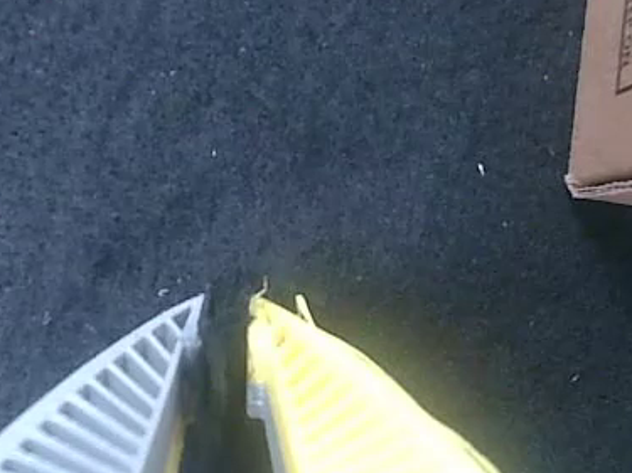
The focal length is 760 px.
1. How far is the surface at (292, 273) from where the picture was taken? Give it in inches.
5.4 inches.
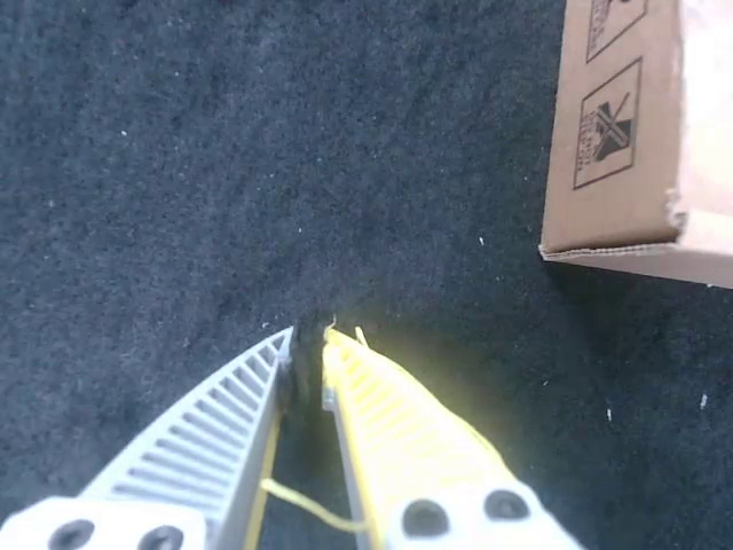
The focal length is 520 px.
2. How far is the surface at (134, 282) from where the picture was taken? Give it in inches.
5.2 inches.
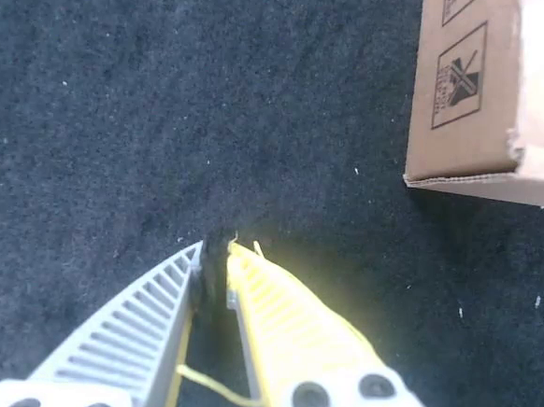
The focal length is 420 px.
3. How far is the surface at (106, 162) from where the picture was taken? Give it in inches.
5.2 inches.
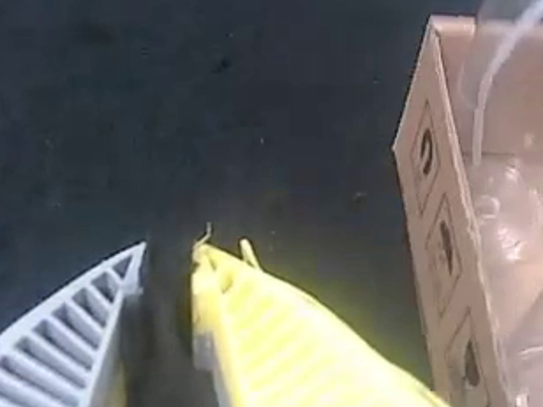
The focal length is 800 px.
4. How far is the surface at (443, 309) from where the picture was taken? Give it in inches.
8.2 inches.
